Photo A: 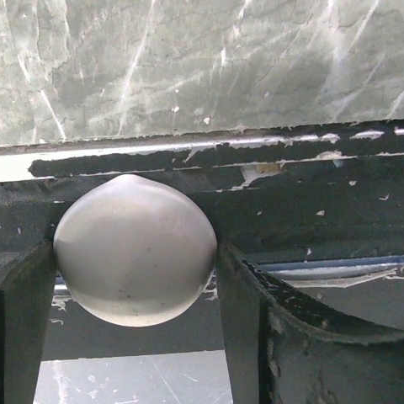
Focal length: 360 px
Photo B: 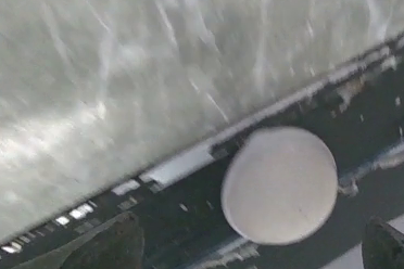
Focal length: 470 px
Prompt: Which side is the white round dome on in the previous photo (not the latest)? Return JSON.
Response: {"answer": "left"}

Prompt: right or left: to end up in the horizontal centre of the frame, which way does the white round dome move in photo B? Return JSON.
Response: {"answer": "left"}

